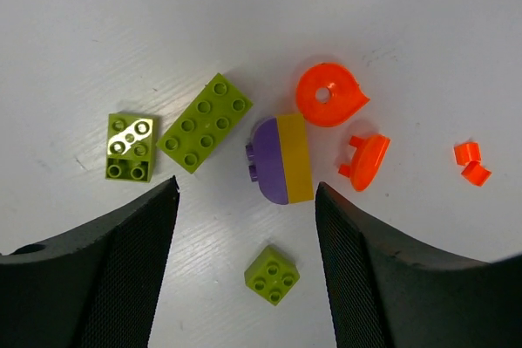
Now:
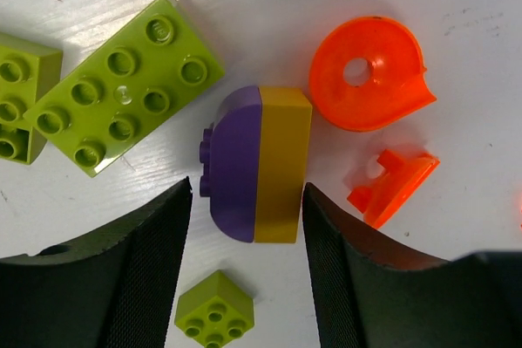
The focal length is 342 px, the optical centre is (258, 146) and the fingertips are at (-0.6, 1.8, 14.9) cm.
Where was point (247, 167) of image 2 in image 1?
[275, 156]
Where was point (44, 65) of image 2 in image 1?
[154, 123]
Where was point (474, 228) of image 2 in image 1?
[431, 181]
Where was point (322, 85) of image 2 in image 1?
[305, 105]
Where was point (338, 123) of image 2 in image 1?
[320, 124]
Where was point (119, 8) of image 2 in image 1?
[188, 88]
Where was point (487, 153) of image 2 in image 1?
[418, 129]
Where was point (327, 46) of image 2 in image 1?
[302, 84]
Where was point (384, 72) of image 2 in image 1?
[337, 91]
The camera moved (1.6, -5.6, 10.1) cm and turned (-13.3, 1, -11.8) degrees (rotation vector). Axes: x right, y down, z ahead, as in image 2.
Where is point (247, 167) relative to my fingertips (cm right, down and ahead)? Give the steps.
Same point in image 1: (275, 156)
Lens distortion: small
Without the rotation = (275, 156) rotated by (13.3, -1, 11.8) degrees = (275, 79)
Disparity in y = 79 - 167 = -88 px
Pixels from centre = 79 - 146 = -67 px
Depth = (focal length × move down - pixels from centre × move ahead) / disparity = (342 × (-5.6) - (-67) × 10.1) / (-88) = (-1915.2 - (-676.7)) / (-88) = -1238.5 / (-88) = 14.1 cm
Right of the camera = (x - centre x) × depth / focal length = (247 - 258) × 14.1 / 342 = -0.5 cm
Down from the camera = (y - centre y) × depth / focal length = (167 - 146) × 14.1 / 342 = 0.9 cm
From the fingertips = (right, down, depth) - fingertips = (-0.5, 0.9, 14.1) - (-0.6, 1.8, 14.9) = (0.1, -0.9, -0.8) cm
Would the fingertips close on that exact spot? maybe
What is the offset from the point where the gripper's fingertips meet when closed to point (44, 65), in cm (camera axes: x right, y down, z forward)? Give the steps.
Same point in image 1: (154, 123)
Lens distortion: small
Without the rotation = (154, 123) rotated by (13.3, -1, 11.8) degrees = (158, 17)
Disparity in x = 158 - 44 = 114 px
Pixels from centre = 158 - 258 = -100 px
Depth = (focal length × move right - pixels from centre × move ahead) / disparity = (342 × 1.6 - (-100) × 10.1) / 114 = (547.2 - (-1010)) / 114 = 1557.2 / 114 = 13.7 cm
Right of the camera = (x - centre x) × depth / focal length = (44 - 258) × 13.7 / 342 = -8.6 cm
Down from the camera = (y - centre y) × depth / focal length = (65 - 146) × 13.7 / 342 = -3.2 cm
From the fingertips = (right, down, depth) - fingertips = (-8.6, -3.2, 13.7) - (-0.6, 1.8, 14.9) = (-8.0, -5.0, -1.2) cm
Would the fingertips close on that exact spot? no
